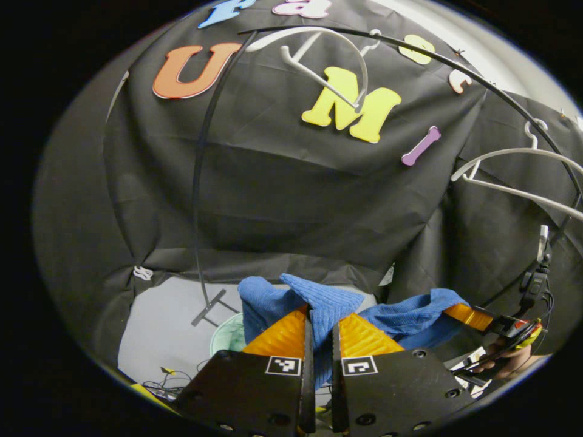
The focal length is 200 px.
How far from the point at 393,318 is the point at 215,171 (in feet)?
2.188

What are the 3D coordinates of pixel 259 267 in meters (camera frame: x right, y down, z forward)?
(-0.173, 0.282, 0.953)

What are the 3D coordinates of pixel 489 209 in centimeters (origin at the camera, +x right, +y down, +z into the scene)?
(81.9, -5.1, 48.2)

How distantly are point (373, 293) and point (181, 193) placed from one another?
1220mm

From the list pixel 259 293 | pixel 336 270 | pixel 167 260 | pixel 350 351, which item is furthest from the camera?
pixel 336 270

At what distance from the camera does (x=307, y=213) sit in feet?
2.561

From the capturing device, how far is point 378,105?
525mm

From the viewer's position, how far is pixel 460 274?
1.891 feet

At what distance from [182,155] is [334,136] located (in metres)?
0.535

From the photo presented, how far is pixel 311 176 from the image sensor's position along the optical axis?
680mm

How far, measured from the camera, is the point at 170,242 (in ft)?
2.583

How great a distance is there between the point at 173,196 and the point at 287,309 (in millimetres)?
700

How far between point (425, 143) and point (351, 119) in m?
0.372

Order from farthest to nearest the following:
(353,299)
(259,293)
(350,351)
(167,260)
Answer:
(167,260)
(259,293)
(353,299)
(350,351)

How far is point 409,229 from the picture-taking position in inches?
33.96

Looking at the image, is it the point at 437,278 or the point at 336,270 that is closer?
the point at 437,278

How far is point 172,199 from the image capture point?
65.7cm

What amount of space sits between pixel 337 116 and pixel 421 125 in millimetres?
385

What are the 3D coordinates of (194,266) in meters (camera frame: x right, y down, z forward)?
(-0.524, 0.278, 0.904)

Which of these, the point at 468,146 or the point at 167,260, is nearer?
the point at 468,146

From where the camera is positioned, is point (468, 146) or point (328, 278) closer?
point (468, 146)

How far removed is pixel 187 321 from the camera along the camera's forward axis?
28.16 inches

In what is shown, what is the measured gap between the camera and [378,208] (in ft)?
2.658
